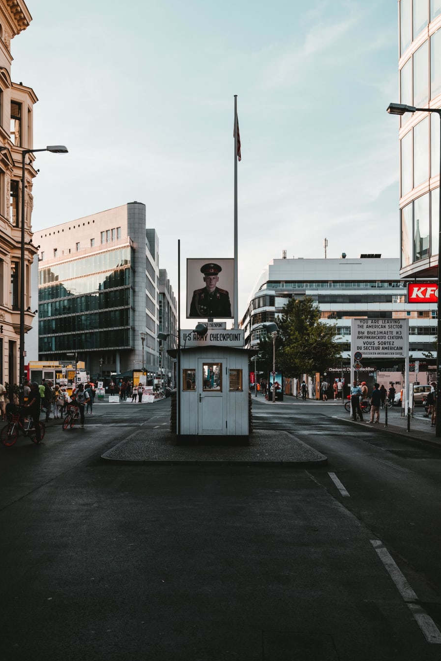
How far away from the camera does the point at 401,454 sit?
19280 mm

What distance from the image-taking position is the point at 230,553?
301 inches

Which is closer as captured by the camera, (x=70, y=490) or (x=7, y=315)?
(x=70, y=490)

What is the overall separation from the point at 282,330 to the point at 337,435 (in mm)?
52486

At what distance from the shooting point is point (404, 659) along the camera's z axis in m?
4.81

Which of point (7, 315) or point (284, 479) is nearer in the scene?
point (284, 479)

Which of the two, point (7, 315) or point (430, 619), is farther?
point (7, 315)

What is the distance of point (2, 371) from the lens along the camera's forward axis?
127 feet

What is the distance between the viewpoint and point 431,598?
6190 mm

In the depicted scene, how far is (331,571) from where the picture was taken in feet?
22.9

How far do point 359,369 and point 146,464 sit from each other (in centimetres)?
2414

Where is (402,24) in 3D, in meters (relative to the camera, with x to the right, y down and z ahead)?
(10.06, -16.91, 39.88)

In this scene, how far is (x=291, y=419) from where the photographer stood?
3570 cm

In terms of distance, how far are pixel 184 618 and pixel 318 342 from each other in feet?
217

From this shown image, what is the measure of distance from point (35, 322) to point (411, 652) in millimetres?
56357

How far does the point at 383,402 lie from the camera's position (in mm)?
50013

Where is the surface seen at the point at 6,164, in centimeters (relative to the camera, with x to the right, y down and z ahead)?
(-1133, -880, 3858)

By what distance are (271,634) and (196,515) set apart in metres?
4.57

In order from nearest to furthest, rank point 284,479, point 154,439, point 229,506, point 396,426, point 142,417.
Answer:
1. point 229,506
2. point 284,479
3. point 154,439
4. point 396,426
5. point 142,417

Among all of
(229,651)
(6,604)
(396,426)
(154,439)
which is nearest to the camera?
(229,651)

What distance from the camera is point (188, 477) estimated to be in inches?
540

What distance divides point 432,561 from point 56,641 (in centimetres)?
405

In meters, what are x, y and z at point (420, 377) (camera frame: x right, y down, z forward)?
(18.69, 4.37, 68.21)
